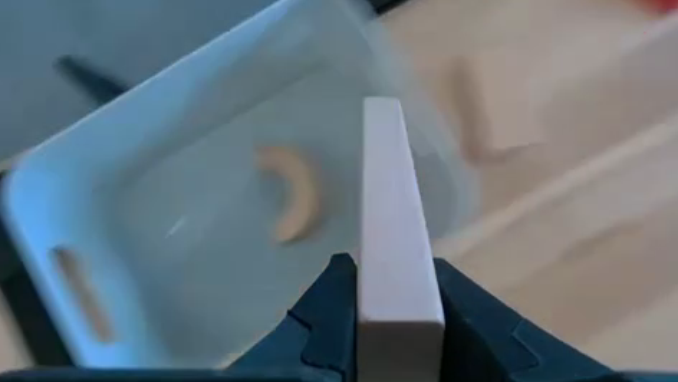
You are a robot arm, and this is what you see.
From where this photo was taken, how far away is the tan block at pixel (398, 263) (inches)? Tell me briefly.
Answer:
3.5 inches from the camera.
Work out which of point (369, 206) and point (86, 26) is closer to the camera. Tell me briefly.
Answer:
Point (369, 206), it seems.
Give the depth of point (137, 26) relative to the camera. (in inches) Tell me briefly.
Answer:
About 47.4 inches.
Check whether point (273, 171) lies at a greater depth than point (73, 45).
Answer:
nope
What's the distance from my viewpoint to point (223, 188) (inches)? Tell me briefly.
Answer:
Roughly 11.7 inches.
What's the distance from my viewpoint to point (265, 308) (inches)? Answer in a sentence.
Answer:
It's 11.3 inches away.
